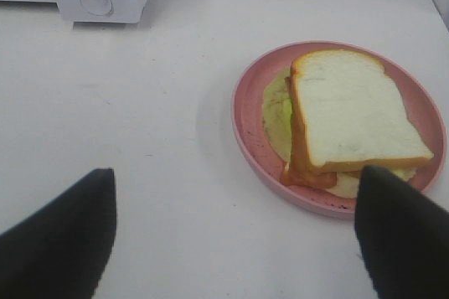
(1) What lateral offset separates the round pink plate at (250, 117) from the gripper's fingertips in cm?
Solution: I'd say 2.0 cm right.
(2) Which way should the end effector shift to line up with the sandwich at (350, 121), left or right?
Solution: The sandwich at (350, 121)? right.
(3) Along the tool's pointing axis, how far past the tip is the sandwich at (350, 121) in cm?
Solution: The sandwich at (350, 121) is 24.0 cm ahead.
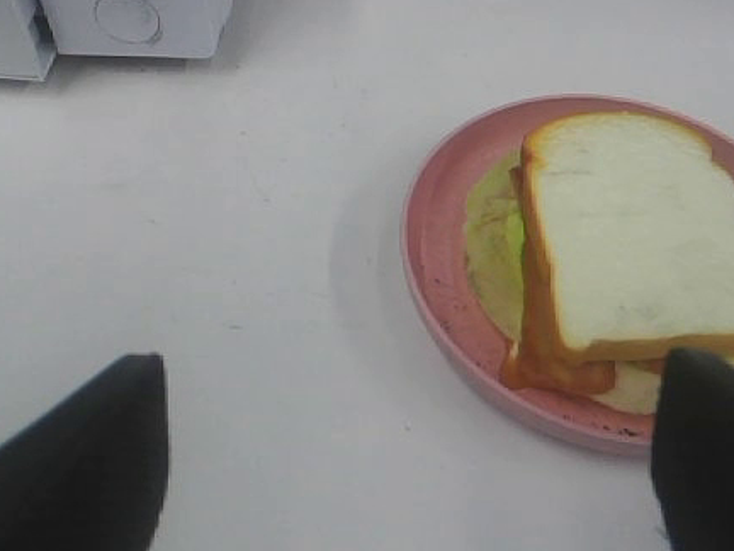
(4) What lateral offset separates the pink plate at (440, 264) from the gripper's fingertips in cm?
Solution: I'd say 2.0 cm right.
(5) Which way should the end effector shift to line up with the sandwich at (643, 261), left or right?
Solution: The sandwich at (643, 261)? right.
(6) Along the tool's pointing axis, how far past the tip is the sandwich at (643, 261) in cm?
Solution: The sandwich at (643, 261) is 23.9 cm ahead.
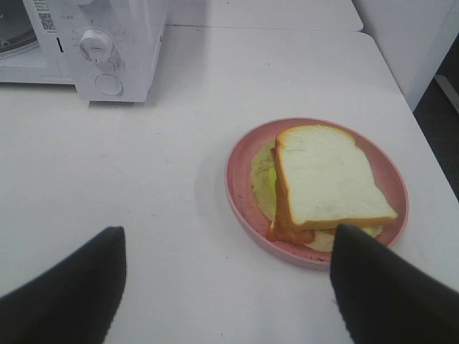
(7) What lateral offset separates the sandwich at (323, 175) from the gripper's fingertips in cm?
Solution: I'd say 10.7 cm right.
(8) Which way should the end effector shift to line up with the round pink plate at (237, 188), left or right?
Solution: The round pink plate at (237, 188)? right.
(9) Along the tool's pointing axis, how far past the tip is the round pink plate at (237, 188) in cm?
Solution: The round pink plate at (237, 188) is 28.4 cm ahead.
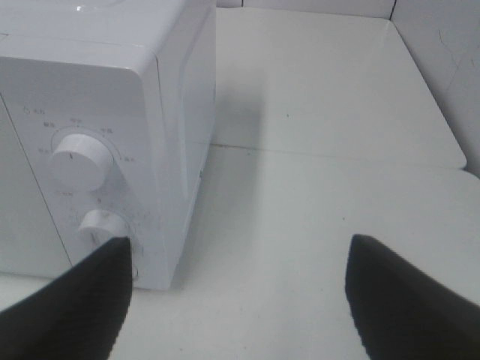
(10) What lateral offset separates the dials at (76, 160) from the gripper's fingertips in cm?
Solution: I'd say 10.5 cm left.
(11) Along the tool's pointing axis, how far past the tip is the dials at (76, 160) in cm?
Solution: The dials at (76, 160) is 13.5 cm ahead.
